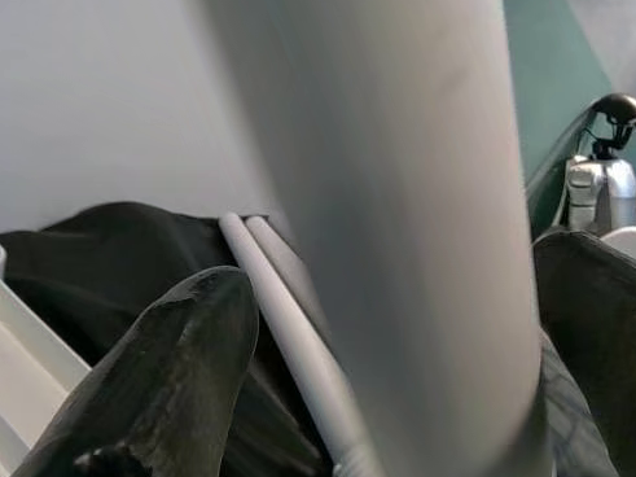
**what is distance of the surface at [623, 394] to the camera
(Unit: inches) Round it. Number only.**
3

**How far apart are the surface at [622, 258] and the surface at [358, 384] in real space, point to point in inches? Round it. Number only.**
2

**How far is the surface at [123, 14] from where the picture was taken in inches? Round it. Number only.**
18

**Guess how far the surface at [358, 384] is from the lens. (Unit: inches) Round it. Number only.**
3

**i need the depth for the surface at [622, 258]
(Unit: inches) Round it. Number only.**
3

